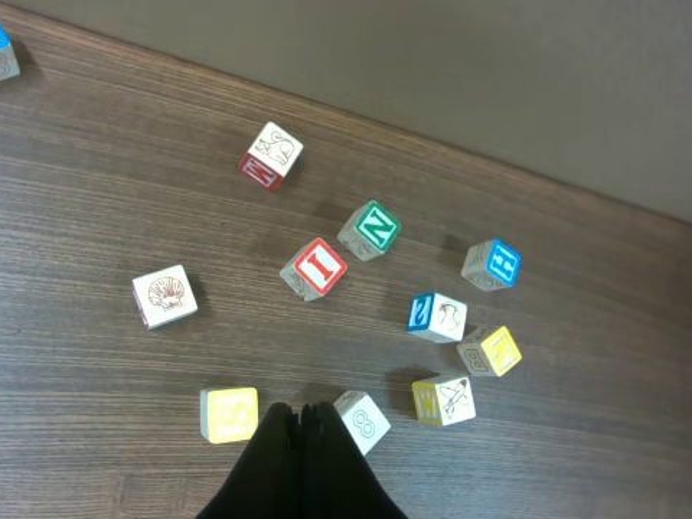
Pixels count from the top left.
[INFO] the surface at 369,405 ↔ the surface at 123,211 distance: 20.8 centimetres.
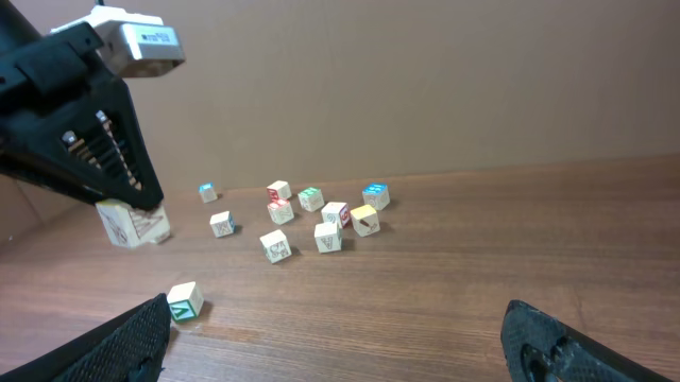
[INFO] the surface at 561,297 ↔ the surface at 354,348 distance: 19.3 centimetres.
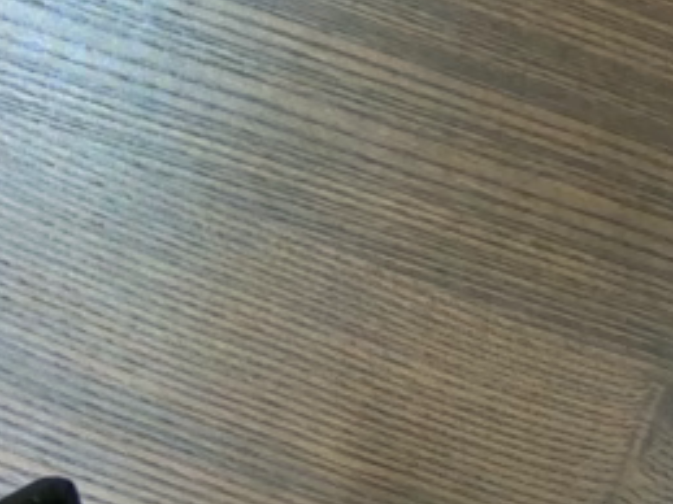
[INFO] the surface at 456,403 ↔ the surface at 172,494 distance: 6.1 centimetres.
